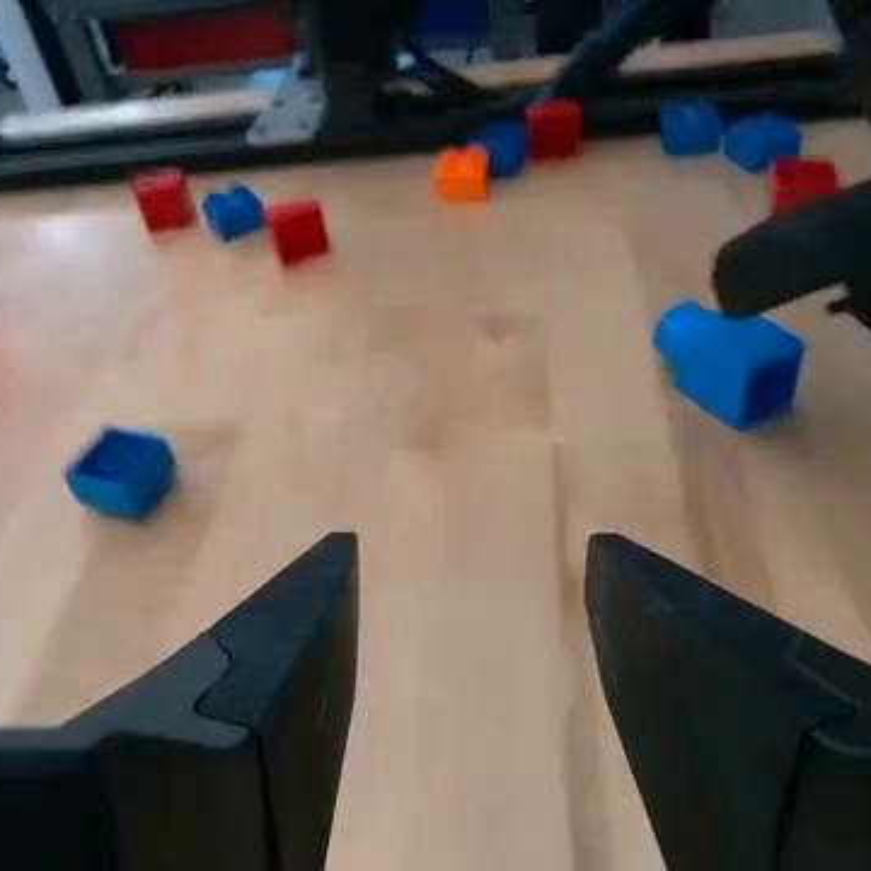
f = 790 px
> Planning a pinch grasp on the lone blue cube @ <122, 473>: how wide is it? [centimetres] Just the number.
3.9
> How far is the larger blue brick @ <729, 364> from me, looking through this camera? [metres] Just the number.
0.305
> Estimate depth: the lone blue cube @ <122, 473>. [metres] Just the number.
0.322
